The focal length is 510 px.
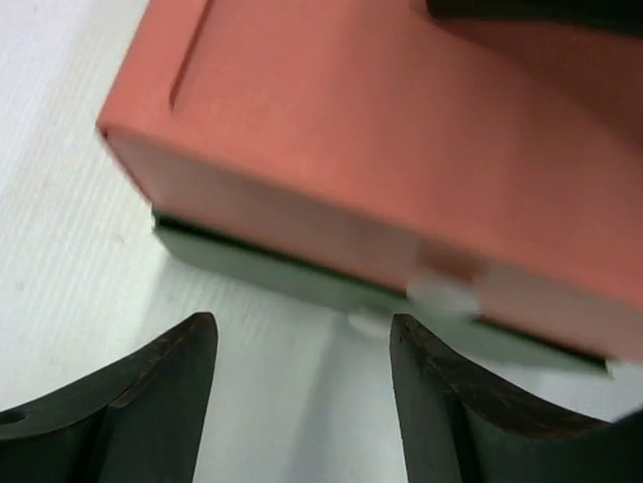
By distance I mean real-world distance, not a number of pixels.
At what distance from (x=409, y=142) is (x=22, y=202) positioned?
19.5cm

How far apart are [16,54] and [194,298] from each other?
0.144m

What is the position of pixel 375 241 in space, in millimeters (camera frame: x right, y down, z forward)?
(13, 0, 124)

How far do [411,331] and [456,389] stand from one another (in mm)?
37

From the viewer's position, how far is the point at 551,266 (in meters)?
0.112

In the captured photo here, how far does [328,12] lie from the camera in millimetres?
113

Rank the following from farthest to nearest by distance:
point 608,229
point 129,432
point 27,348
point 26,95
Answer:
point 26,95
point 27,348
point 608,229
point 129,432

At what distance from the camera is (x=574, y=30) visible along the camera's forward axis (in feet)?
0.418

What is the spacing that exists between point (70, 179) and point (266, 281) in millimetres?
105

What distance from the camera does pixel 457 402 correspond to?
0.080m

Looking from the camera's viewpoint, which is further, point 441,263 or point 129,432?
point 441,263

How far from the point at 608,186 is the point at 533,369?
156mm

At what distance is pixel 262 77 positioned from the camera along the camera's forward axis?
4.22 inches

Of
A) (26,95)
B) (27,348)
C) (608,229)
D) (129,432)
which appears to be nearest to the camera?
(129,432)

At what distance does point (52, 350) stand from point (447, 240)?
18.9 cm

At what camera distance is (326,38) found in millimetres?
112

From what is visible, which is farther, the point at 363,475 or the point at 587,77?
the point at 363,475

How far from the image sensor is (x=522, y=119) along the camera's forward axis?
0.119m

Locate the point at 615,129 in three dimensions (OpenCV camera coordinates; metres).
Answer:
(0.071, -0.027, 0.124)

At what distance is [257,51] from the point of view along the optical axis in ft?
0.355

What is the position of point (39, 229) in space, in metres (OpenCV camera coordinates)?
(-0.128, -0.005, 0.229)

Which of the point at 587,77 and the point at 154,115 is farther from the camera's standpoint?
the point at 587,77

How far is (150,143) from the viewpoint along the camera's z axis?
10.2 centimetres
